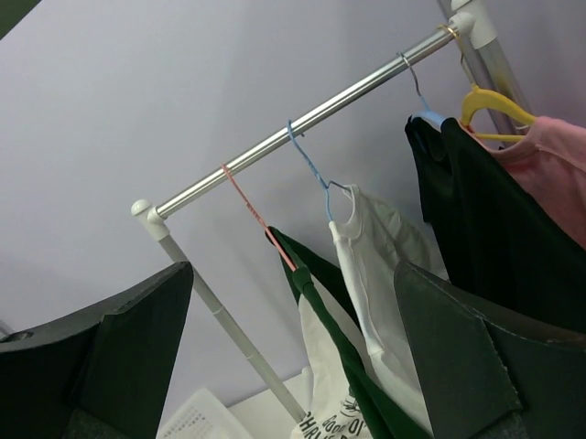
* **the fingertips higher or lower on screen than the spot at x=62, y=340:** higher
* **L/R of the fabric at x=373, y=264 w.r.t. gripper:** right
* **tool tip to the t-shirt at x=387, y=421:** 270 mm
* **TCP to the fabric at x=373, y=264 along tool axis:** 170 mm
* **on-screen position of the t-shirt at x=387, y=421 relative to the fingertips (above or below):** below
